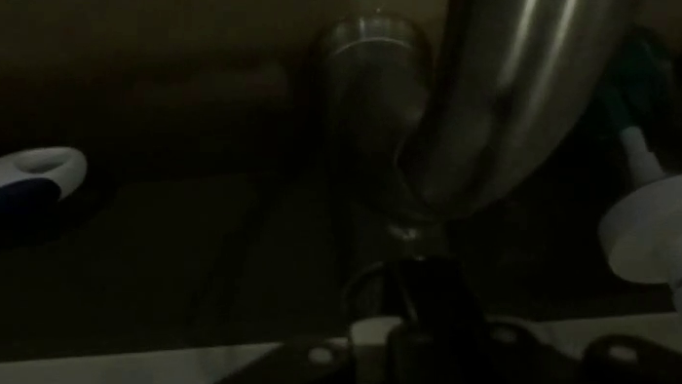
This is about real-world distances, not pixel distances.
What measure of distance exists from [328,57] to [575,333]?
0.19 meters

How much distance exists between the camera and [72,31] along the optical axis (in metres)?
0.34

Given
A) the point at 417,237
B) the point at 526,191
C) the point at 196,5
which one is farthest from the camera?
the point at 526,191

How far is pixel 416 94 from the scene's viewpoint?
0.867ft

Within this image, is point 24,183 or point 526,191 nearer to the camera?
point 24,183

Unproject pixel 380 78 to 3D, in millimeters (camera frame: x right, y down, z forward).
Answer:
(16, -46, 300)

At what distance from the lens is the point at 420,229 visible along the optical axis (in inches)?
10.53

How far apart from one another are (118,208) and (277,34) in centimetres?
14.3

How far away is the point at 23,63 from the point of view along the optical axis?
350mm

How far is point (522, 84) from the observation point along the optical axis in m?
0.14

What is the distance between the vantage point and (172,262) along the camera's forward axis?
15.48 inches

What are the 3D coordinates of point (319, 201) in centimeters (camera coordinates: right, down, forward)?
(-1.3, 0.6, 41.0)

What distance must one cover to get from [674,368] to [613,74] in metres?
0.27

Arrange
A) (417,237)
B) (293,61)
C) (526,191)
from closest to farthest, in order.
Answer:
(417,237) → (293,61) → (526,191)

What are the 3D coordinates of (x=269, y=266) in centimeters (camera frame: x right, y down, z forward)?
(-4.0, 4.1, 39.2)

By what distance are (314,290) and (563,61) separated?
0.27 meters

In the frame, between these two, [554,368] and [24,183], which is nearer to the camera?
[554,368]

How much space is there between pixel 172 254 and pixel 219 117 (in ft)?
0.27

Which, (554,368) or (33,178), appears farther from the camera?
(33,178)

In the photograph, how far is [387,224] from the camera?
0.27 m

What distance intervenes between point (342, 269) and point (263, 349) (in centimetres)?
10.9

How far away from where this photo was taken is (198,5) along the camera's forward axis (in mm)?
333

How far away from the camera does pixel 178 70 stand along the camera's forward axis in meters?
0.36
